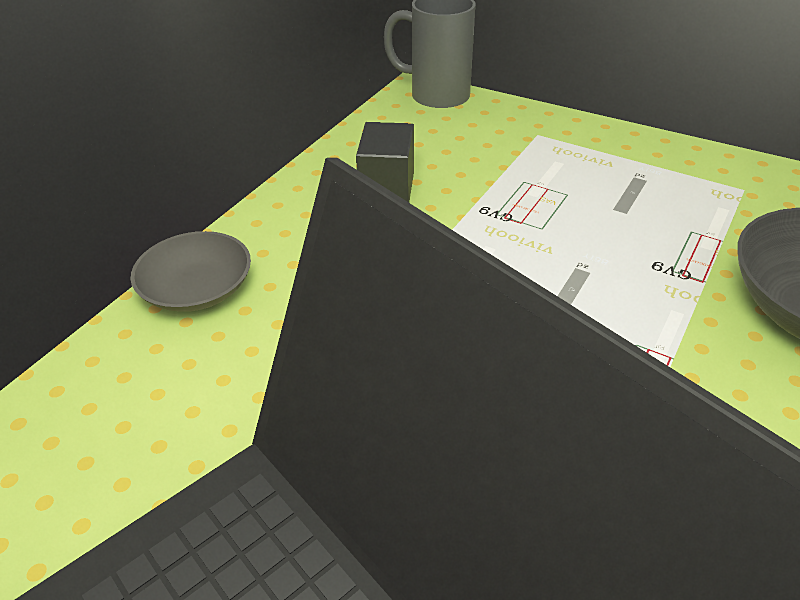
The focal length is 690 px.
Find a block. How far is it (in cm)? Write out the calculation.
Pixel: (388, 155)
Edges: (356, 162), (413, 162)
Size in pixels = 413 − 356 = 57 px
Real size ≈ 5.0 cm
Depth = focal length × real size ÷ size in pixels = 690 × 5.0 ÷ 57 = 60.5 cm
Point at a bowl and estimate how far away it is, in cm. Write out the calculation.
Pixel: (191, 271)
Edges: (132, 286), (249, 257)
Size in pixels = √((249 − 132)² + (286 − 257)²) = 121 px
Real size ≈ 9.2 cm
Depth = focal length × real size ÷ size in pixels = 690 × 9.2 ÷ 121 = 52.5 cm
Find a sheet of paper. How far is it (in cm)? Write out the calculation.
Pixel: (607, 236)
Edges: (490, 187), (706, 278)
Size in pixels = √((706 − 490)² + (278 − 187)²) = 234 px
Real size ≈ 21.1 cm
Depth = focal length × real size ÷ size in pixels = 690 × 21.1 ÷ 234 = 62.2 cm
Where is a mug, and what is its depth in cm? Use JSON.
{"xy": [437, 50], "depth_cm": 73.8}
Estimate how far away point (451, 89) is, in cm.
76.8
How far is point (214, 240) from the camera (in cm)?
57.7
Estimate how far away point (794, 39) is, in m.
3.23
